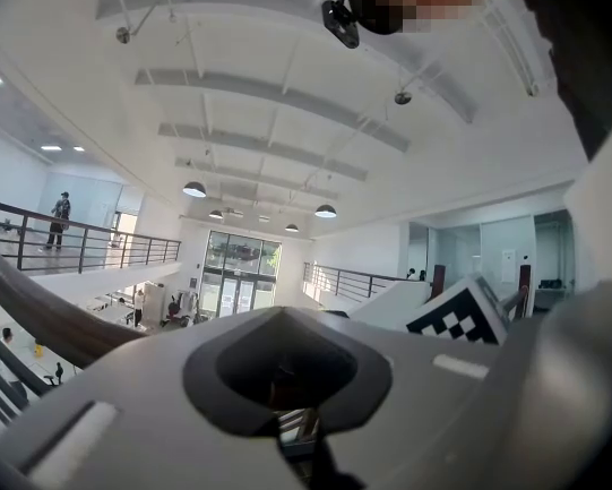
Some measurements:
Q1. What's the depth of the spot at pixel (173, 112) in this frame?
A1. 1.75 metres.

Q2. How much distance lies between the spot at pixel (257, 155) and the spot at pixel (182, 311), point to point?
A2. 5.20 metres.

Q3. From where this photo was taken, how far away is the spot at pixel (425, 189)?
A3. 2.13 metres.

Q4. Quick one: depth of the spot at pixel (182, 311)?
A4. 4.50 metres.

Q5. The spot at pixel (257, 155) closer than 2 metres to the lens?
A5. Nope.

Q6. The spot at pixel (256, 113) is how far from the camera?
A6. 2.01 metres.

